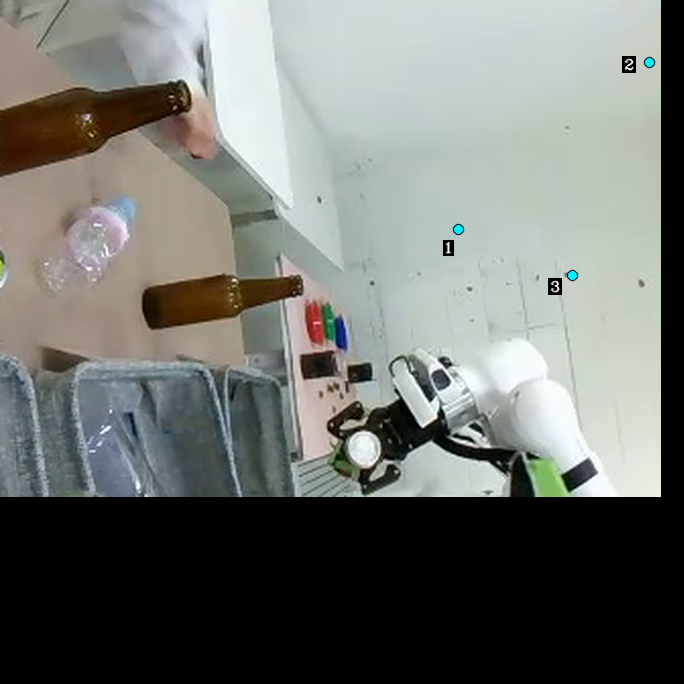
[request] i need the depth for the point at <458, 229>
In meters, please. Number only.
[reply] 3.70
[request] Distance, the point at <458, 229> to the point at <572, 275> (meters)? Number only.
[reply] 0.62
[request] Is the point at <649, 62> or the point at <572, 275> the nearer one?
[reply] point at <649, 62>
